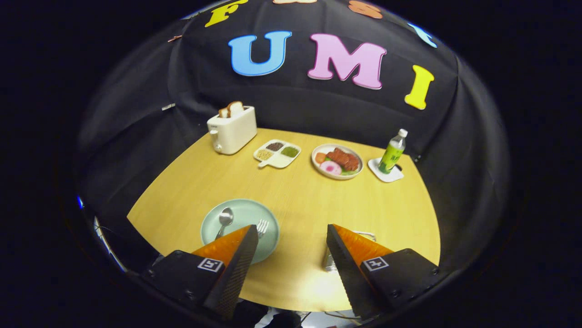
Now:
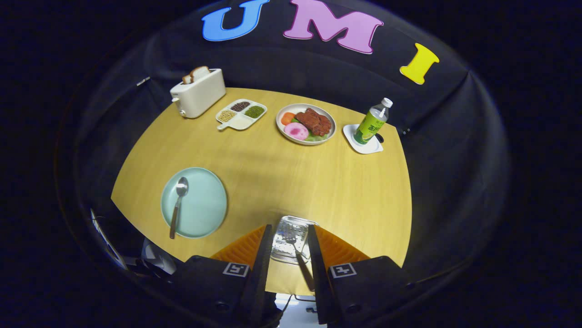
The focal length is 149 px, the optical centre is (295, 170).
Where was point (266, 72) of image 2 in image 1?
[293, 115]
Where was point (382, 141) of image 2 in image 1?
[401, 169]
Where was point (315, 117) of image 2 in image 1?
[344, 155]
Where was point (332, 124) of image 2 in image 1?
[359, 160]
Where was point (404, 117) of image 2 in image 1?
[414, 145]
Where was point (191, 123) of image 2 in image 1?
[226, 159]
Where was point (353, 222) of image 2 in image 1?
[391, 240]
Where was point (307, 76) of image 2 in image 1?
[329, 118]
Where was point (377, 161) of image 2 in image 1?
[400, 187]
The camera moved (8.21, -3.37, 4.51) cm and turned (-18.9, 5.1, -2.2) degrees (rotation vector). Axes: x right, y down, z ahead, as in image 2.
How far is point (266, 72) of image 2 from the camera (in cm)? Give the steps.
Match in image 1: (293, 115)
Lens distortion: too large to triangulate
Estimated depth ~ 54.0 cm
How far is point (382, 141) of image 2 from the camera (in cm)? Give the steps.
Match in image 1: (401, 169)
Lens distortion: too large to triangulate
Estimated depth ~ 50.6 cm
